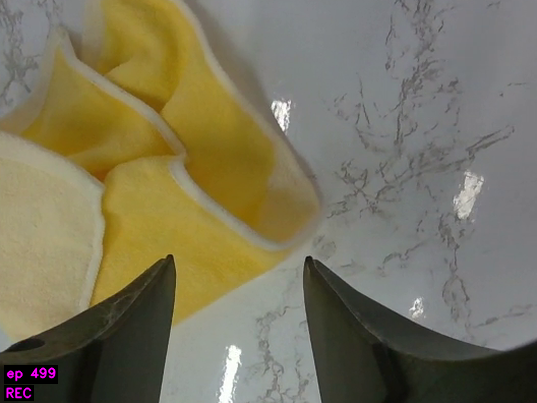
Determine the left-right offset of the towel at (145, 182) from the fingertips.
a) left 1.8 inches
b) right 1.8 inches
a) left 1.8 inches

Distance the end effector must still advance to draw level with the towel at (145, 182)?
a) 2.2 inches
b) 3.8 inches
a) 2.2 inches

